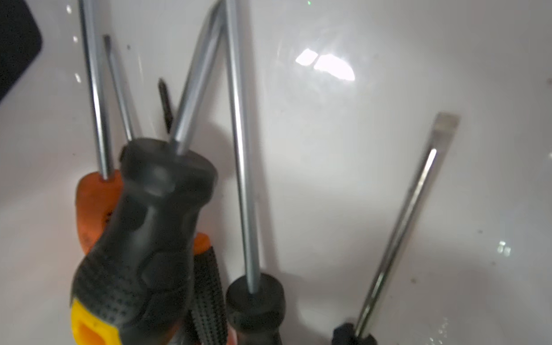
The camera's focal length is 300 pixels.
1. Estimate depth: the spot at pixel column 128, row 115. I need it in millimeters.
106
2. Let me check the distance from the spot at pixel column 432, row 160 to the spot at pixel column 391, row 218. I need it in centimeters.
2.0
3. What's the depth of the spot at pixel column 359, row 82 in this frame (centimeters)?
8.4
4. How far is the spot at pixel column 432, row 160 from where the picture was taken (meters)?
0.084
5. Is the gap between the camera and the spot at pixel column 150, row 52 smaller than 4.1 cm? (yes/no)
No.
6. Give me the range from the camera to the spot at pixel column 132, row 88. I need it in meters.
0.102
